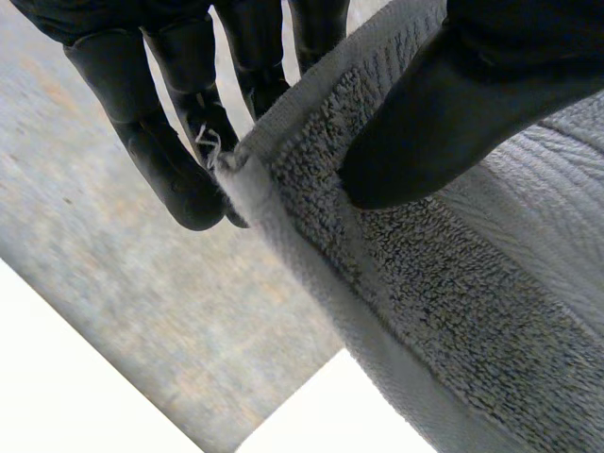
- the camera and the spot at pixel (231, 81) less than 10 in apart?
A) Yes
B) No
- B
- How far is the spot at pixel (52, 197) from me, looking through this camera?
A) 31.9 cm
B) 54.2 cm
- B
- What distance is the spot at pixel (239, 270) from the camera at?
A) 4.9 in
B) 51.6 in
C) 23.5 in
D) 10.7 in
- C
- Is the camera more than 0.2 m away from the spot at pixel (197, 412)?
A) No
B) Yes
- B
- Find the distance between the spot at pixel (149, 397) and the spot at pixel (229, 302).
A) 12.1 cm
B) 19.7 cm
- B
